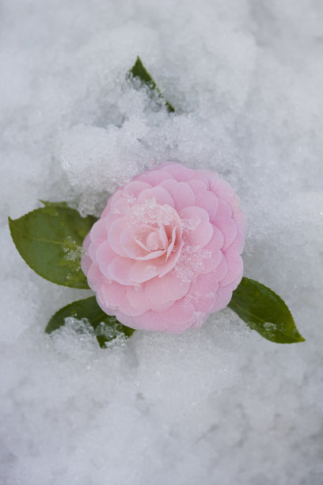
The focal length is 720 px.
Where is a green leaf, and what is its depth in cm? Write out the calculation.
Location: (93, 319)
Edge pixels: (57, 311), (133, 332)
Span in pixels = √((133 - 57)² + (332 - 311)²) = 79 px
Real span ≈ 4.2 cm
Depth = focal length · real span / span in pixels = 720 · 4.2 / 79 = 38.3 cm
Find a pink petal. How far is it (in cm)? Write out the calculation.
Location: (143, 321)
Edge pixels: (116, 317), (165, 323)
Span in pixels = √((165 - 116)² + (323 - 317)²) = 49 px
Real span ≈ 2.2 cm
Depth = focal length · real span / span in pixels = 720 · 2.2 / 49 = 32.3 cm
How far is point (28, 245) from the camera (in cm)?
36.6
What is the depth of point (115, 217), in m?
0.334
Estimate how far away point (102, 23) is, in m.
0.413
